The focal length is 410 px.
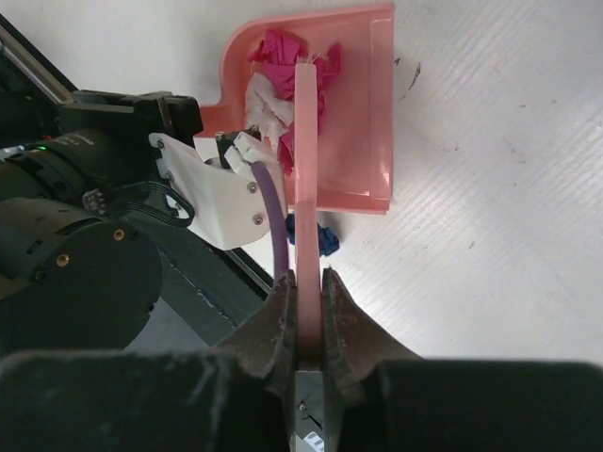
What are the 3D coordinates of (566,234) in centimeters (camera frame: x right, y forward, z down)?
(17.5, 26.0, 0.5)

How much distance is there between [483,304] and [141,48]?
0.376 m

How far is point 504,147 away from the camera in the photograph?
0.260m

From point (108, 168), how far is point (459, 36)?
22.3cm

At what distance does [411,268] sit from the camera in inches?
12.92

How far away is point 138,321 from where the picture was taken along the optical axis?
0.176 meters

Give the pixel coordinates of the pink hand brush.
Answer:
(304, 169)

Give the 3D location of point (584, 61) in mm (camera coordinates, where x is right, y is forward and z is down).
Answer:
(160, 223, -93)

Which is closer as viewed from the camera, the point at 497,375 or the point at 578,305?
the point at 497,375

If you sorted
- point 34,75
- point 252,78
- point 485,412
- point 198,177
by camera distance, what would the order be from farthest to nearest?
1. point 34,75
2. point 252,78
3. point 198,177
4. point 485,412

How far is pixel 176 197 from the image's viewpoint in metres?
0.236

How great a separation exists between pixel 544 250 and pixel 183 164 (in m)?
0.241

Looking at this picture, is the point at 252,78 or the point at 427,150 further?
the point at 252,78

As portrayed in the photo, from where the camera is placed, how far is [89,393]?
3.3 cm

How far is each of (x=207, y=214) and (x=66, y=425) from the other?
0.196 metres

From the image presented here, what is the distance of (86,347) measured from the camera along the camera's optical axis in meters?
0.157

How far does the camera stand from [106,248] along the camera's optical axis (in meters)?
0.157

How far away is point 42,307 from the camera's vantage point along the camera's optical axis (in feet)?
0.458

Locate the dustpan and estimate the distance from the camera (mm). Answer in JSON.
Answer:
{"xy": [358, 113], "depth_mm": 302}
